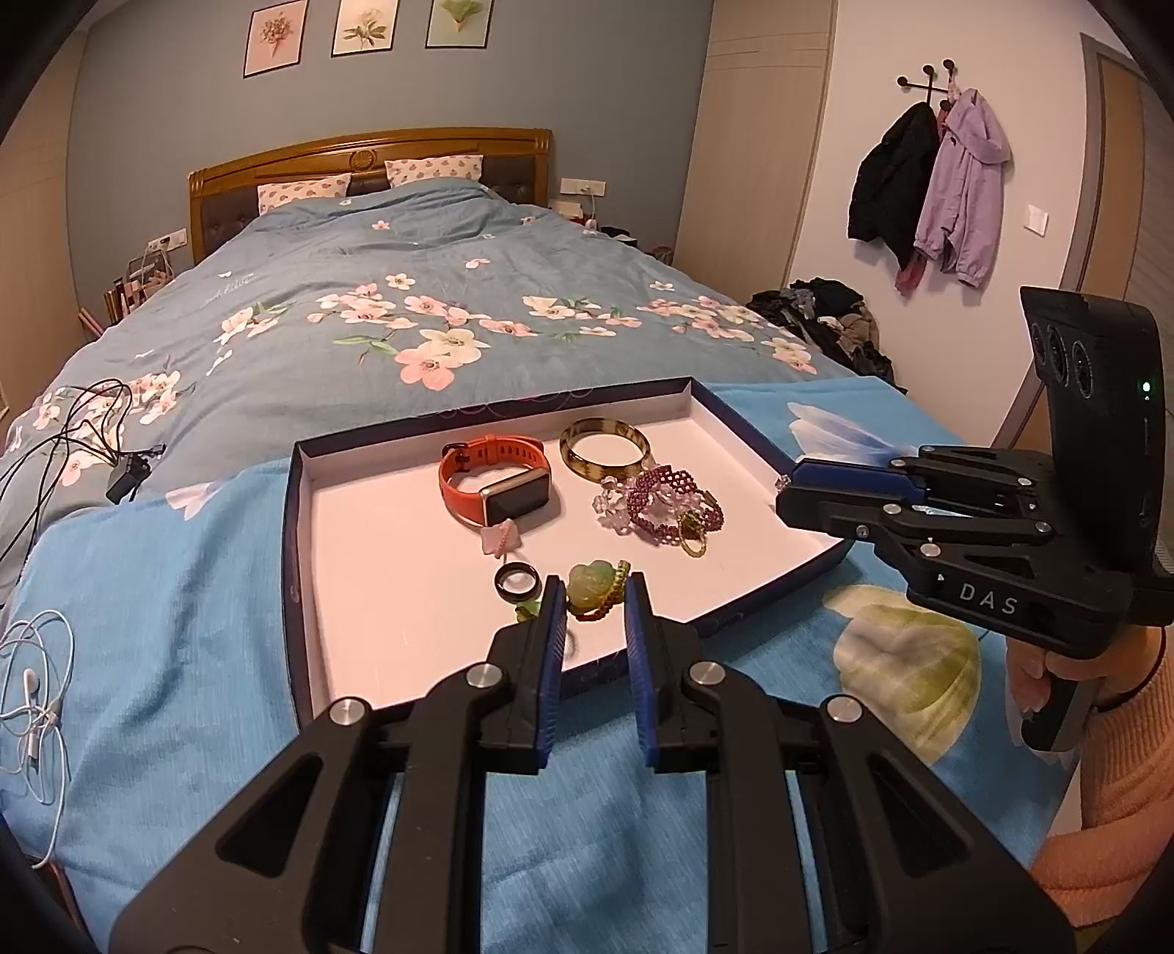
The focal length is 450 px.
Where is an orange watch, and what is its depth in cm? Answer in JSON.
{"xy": [519, 494], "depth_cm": 24.2}
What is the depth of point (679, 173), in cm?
218.3
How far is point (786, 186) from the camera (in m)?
1.633
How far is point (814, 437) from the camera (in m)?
0.367
